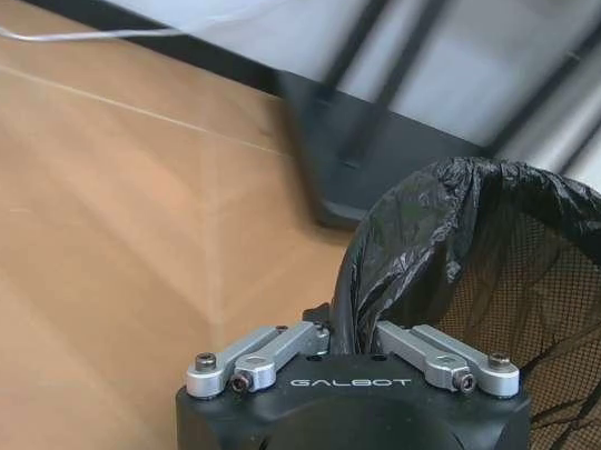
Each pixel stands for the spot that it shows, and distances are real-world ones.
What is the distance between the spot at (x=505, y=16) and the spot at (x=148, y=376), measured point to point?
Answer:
roughly 103.3 cm
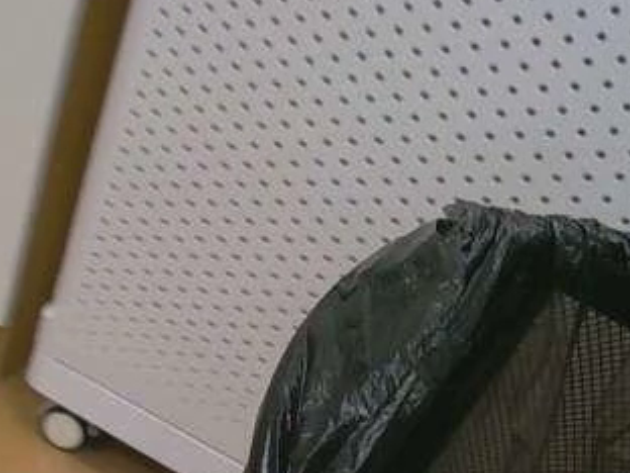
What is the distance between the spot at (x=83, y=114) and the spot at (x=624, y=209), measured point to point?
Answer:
roughly 43.8 cm
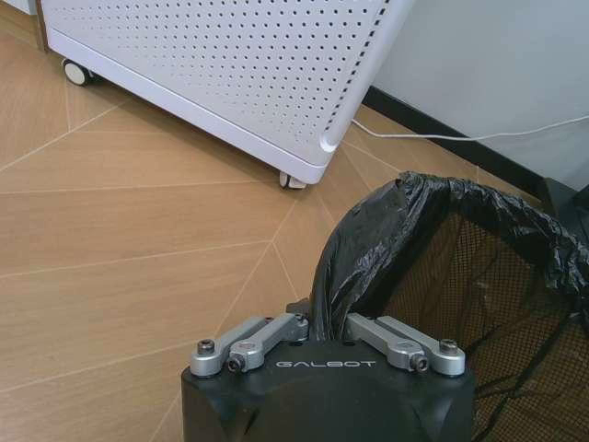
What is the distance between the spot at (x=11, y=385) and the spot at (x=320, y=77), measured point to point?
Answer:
roughly 52.6 cm
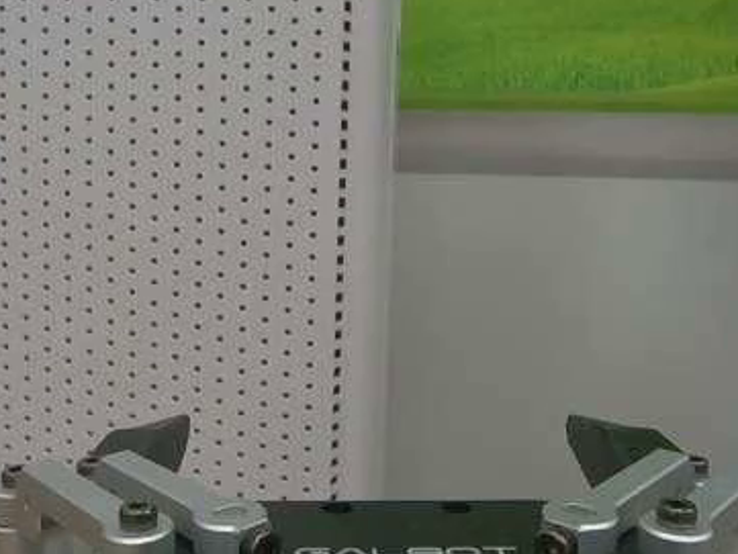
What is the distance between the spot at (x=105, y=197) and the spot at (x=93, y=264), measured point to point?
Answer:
roughly 5.2 cm
